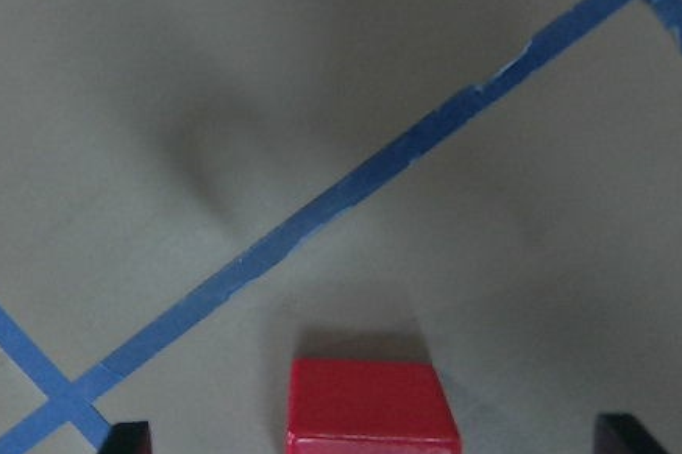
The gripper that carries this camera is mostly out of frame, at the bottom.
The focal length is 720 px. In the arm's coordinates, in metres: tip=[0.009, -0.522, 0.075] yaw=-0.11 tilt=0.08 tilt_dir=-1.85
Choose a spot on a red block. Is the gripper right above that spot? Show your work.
Red block: pixel (370, 443)
Spot straight below the gripper: (352, 303)
Error right in the picture ≈ 0.002 m
Error up in the picture ≈ -0.021 m
Picture right, in the arm's axes = (cos(yaw), sin(yaw)) = (cos(-0.11), sin(-0.11)) = (0.994, -0.110)
Picture up, in the arm's axes = (-sin(yaw), cos(yaw)) = (0.110, 0.994)
Move = error right × picture right + error up × picture up = 0.002 × (0.994, -0.110) + (-0.021) × (0.110, 0.994) = (0.000, -0.021) m
Target = tip + move = (0.009, -0.522) + (0.000, -0.021) = (0.009, -0.543) m
Distance to move = √(0.000² + (-0.021)²) = 0.021 m
Lined up (within 0.02 m)? 0.021 ≥ 0.02, so no
